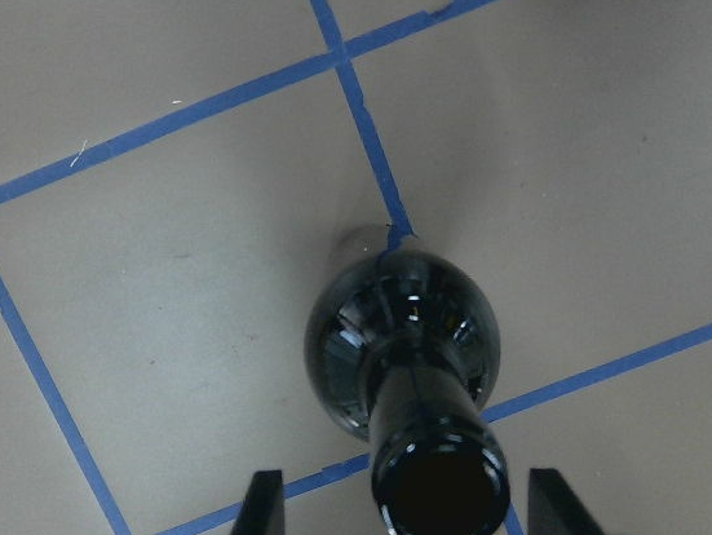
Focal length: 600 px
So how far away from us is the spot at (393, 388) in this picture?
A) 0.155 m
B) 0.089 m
A)
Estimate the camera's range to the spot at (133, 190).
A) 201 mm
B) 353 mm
B)
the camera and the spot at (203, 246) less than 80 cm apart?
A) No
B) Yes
B)
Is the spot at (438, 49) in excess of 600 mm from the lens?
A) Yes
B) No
B)
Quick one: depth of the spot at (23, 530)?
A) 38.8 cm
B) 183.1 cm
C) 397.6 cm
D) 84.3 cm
A)
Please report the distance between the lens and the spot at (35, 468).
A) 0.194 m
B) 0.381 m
B)
